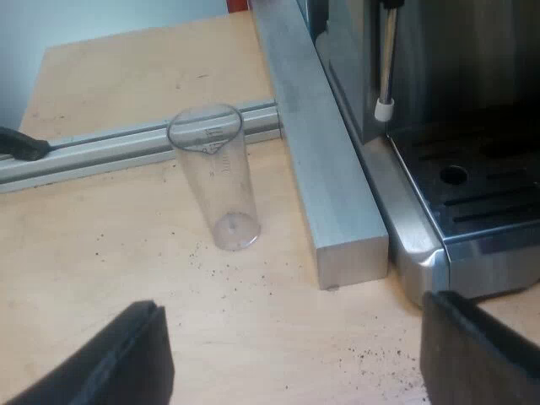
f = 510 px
Between the point at (301, 213) and the point at (283, 337), which is nearer the lens? Return JSON. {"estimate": "point at (283, 337)"}
Report the depth value at the point at (336, 251). Use centimetres. Return JSON. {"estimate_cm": 34.8}
Depth check: is the point at (360, 371) in front of the point at (94, 200) from the camera's point of view? Return JSON. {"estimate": true}
What depth does the camera see the point at (497, 314) at in centimetres? Return JSON. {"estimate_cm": 35.4}
distance from camera to the point at (56, 126) in centimetres? Return JSON. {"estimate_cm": 56.8}
Based on this photo, what's the distance between the point at (336, 251) and the point at (360, 371) in centimetres? Return JSON. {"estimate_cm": 8.0}
